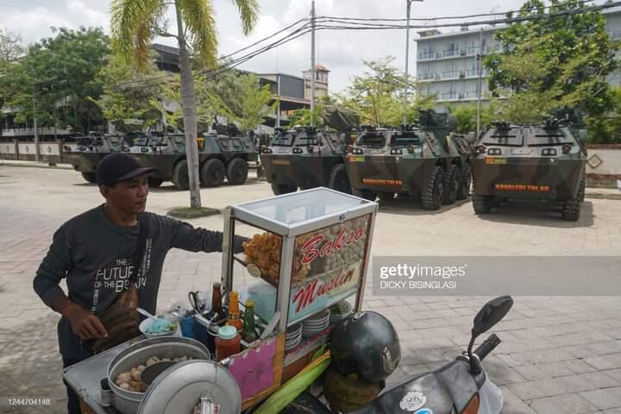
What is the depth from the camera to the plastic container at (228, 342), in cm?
177.8
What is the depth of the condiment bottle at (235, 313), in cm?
196.2
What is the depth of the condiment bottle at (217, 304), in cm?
222.9
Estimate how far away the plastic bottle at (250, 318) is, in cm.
202.5
